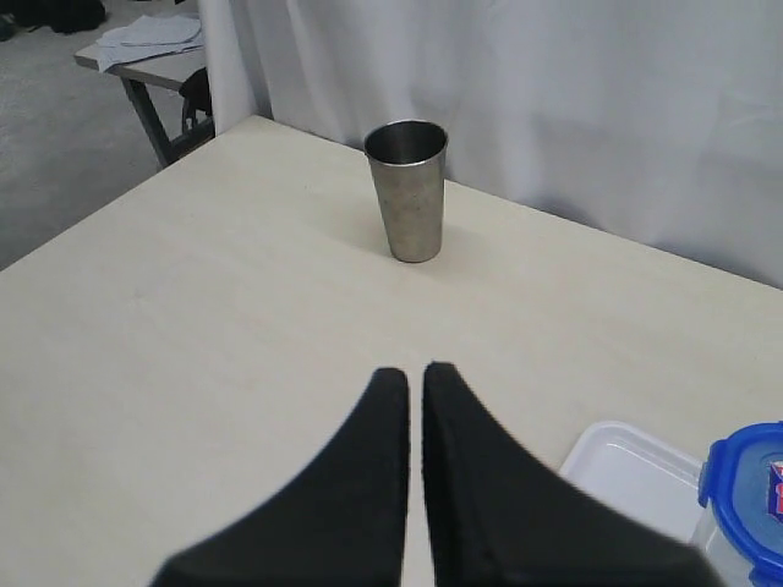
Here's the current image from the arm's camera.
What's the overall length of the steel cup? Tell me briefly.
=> I'd guess 0.162 m.
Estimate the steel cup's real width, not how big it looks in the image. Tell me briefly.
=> 0.074 m, roughly.
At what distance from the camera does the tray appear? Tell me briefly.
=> I'd say 0.502 m.
